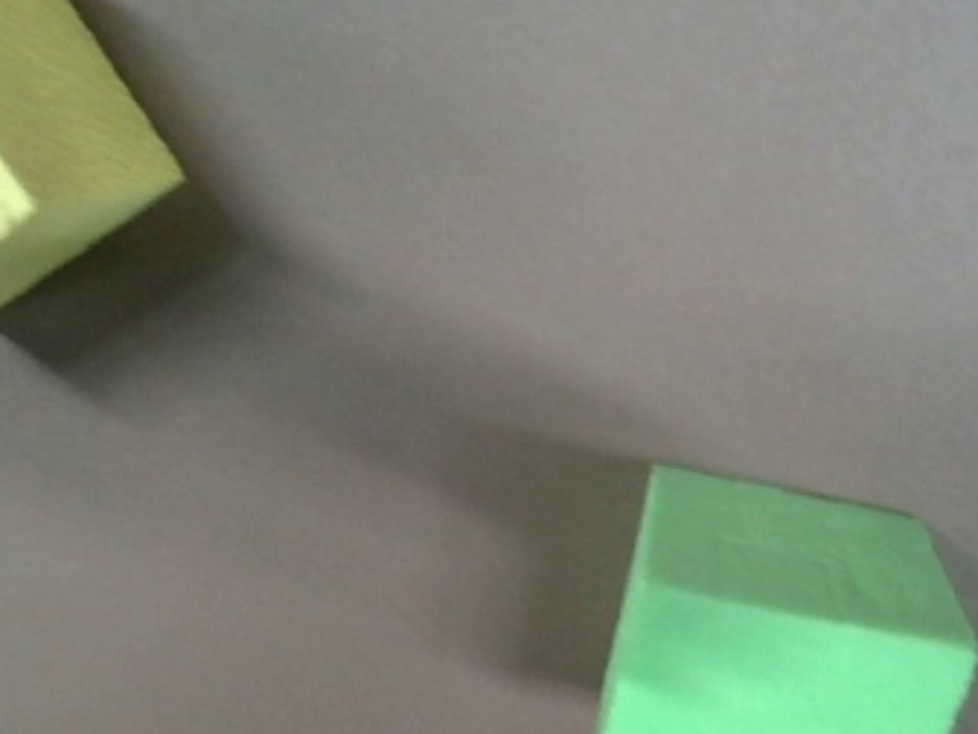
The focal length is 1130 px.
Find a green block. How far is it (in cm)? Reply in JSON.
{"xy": [793, 662], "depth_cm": 19.8}
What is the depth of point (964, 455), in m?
0.24
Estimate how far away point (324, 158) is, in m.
0.24
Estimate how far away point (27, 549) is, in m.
0.28
